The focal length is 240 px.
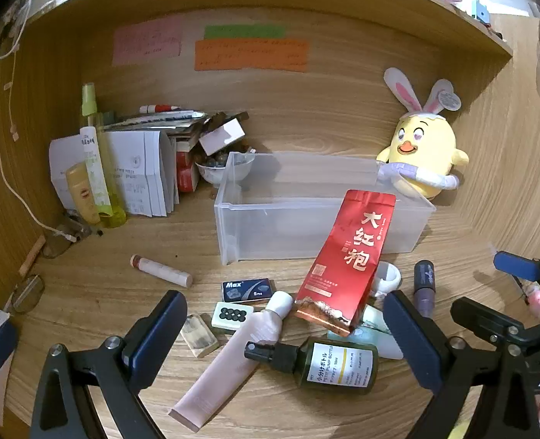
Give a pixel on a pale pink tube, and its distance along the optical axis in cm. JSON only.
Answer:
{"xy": [231, 357], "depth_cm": 14.9}

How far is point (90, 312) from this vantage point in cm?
18.6

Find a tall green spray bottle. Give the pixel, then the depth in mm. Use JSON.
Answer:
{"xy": [93, 161], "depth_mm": 254}

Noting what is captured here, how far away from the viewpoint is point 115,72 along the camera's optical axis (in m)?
0.328

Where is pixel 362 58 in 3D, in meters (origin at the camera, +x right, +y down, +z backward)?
(0.182, -0.329, -0.372)

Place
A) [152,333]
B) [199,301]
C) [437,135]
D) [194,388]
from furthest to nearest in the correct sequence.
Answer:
[437,135]
[199,301]
[194,388]
[152,333]

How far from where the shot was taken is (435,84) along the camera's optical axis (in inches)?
14.16

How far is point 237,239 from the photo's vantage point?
246 millimetres

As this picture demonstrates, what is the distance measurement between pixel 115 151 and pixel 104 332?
0.243 meters

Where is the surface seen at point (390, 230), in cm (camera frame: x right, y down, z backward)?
(14.4, 1.2, -25.6)

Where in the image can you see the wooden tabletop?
[277, 438]

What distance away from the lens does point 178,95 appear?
1.262ft

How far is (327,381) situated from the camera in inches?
4.92

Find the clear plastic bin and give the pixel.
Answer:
(247,230)

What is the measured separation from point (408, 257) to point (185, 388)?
29.9 centimetres

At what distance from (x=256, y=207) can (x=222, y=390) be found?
0.530ft

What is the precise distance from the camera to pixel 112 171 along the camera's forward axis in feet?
0.971

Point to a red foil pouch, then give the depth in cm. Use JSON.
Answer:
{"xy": [349, 257], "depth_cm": 19.7}

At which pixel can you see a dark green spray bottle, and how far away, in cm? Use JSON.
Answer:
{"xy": [324, 365], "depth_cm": 12.9}

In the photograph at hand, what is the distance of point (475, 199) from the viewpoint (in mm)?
334

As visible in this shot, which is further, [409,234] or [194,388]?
[409,234]

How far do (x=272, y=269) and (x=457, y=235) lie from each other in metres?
0.331
